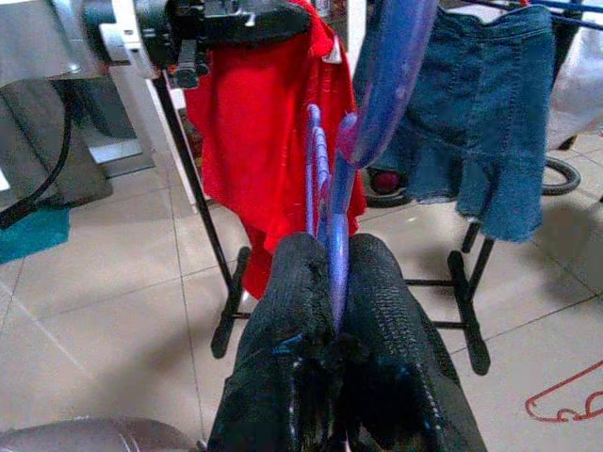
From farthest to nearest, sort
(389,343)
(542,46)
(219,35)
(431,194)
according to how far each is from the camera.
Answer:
(431,194), (542,46), (219,35), (389,343)

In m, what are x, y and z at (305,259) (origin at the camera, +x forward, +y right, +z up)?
(0.076, 0.001, -0.008)

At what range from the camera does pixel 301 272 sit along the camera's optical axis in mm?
72

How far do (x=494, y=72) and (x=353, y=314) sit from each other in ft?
1.94

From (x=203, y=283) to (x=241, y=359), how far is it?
1.18m

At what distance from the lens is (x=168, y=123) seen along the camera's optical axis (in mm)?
769

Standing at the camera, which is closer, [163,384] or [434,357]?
[434,357]

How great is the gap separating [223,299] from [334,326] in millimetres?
1107

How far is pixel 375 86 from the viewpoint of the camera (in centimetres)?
5.3

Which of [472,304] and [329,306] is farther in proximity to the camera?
[472,304]

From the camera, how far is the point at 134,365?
0.99 metres

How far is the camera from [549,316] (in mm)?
938

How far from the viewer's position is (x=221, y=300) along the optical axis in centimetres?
112.8

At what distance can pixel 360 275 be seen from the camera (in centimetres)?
7.4

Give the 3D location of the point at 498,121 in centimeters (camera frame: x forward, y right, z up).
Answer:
(56.0, 29.3, 14.8)

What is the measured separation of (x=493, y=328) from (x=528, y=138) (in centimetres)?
57.2

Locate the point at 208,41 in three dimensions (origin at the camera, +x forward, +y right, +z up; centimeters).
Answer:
(23.5, -5.7, 11.2)

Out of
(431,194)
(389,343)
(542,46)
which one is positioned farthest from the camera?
(431,194)

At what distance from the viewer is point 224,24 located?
227mm

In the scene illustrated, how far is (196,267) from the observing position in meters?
1.25

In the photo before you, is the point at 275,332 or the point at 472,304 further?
the point at 472,304

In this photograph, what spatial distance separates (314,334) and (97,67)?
0.783ft

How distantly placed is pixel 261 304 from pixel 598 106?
2.543 feet
